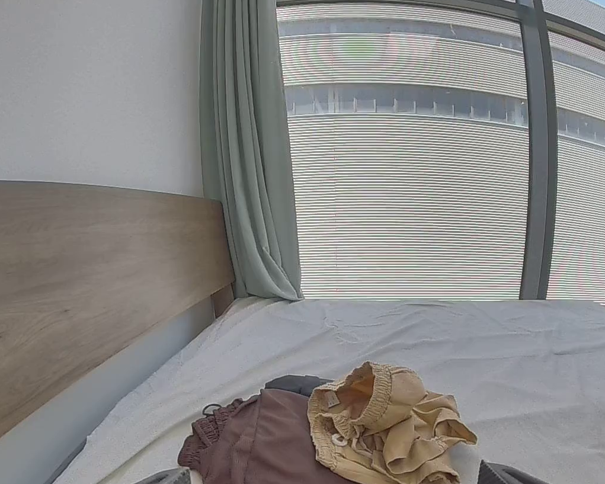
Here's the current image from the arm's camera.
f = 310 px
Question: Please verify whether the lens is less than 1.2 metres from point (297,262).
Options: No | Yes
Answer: No

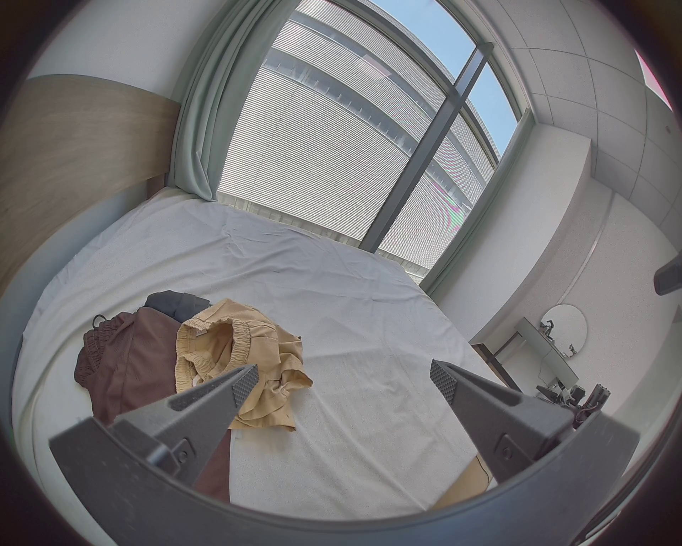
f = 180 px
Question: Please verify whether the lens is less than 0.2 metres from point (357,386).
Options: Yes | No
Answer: No

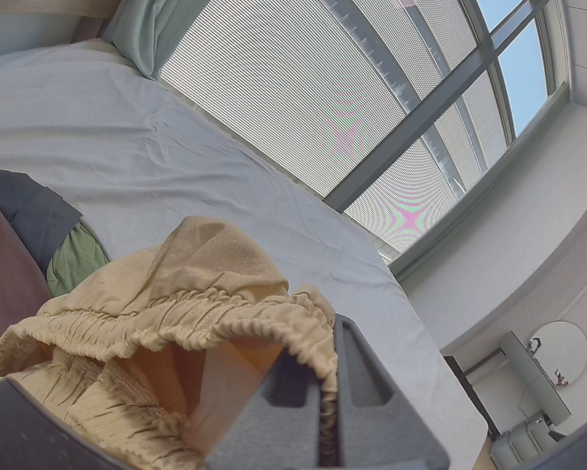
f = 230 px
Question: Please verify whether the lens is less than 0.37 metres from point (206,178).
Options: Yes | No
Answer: No

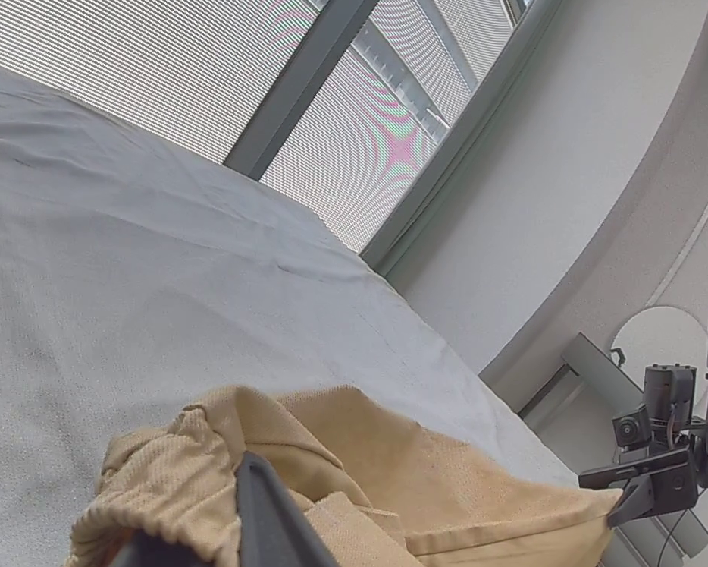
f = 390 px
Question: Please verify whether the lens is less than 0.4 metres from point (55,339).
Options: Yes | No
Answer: Yes

